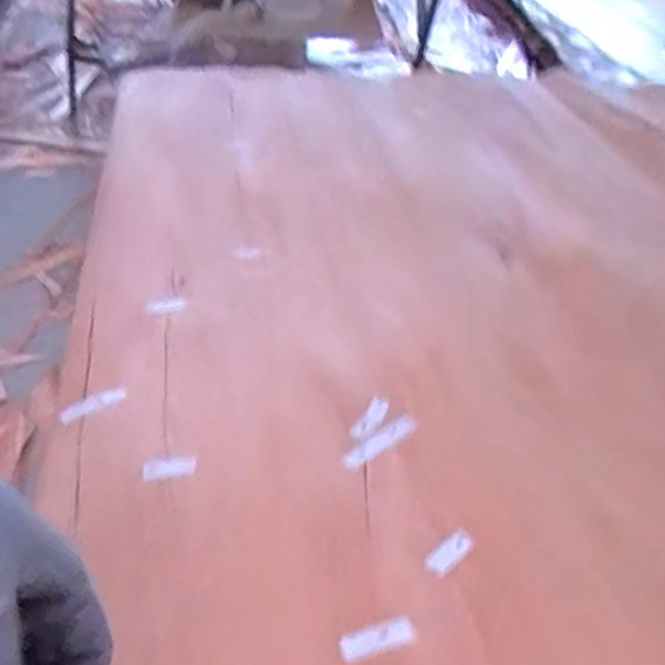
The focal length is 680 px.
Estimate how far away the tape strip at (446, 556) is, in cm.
44.8
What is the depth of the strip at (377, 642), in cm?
40.1
